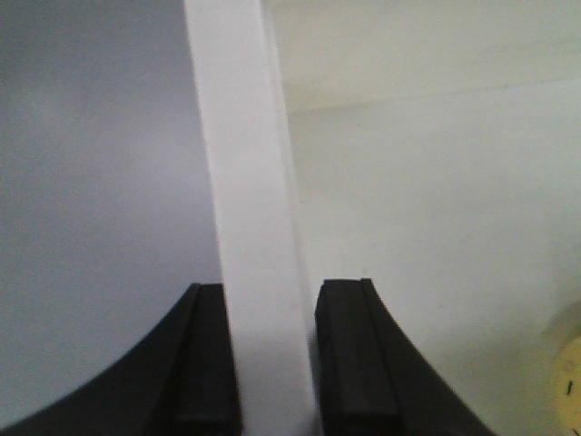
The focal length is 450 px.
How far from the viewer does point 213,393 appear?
7.7 centimetres

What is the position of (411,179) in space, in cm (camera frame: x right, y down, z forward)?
(9.1, -1.3, 30.9)

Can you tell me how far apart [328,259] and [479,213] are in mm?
111

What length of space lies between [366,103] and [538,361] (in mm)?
207

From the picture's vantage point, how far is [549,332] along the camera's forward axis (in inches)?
12.06

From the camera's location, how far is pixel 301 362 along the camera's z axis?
0.09 meters

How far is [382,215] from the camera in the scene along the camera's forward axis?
30.4 cm

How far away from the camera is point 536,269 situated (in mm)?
314

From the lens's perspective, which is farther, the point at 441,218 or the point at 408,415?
the point at 441,218

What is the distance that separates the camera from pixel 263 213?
0.10 metres

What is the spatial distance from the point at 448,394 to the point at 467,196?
0.26 m

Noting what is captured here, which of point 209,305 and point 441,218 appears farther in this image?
point 441,218

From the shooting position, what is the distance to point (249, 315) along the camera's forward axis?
89 millimetres

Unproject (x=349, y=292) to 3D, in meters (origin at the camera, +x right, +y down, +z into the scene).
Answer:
(0.016, 0.022, 0.103)

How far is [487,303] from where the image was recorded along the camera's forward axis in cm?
30.5

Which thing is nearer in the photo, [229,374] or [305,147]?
[229,374]

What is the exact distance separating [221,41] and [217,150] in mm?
25

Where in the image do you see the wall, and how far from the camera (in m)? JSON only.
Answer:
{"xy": [271, 362], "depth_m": 0.086}
